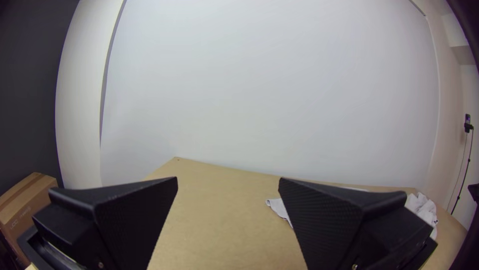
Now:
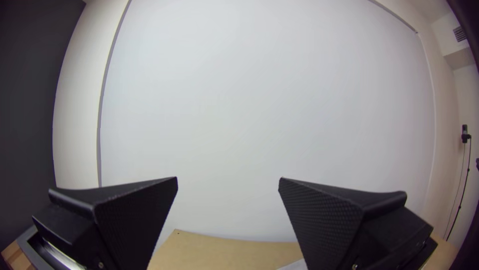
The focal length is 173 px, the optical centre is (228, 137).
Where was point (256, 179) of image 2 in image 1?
[265, 101]
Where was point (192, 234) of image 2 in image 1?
[193, 161]
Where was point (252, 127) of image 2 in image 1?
[262, 51]
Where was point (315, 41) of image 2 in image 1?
out of view
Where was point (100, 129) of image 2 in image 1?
[108, 60]
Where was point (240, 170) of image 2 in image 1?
[249, 90]
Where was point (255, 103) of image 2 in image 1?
[266, 31]
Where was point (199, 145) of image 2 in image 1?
[210, 65]
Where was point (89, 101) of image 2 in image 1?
[100, 38]
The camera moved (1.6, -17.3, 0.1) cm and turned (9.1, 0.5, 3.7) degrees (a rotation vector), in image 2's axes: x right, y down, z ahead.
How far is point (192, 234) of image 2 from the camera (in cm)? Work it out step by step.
In image 1: (193, 161)
Lens distortion: too large to triangulate
Depth by eye ~ 54.8 cm
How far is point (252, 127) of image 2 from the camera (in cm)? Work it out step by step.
In image 1: (262, 51)
Lens distortion: too large to triangulate
Depth by eye ~ 54.7 cm
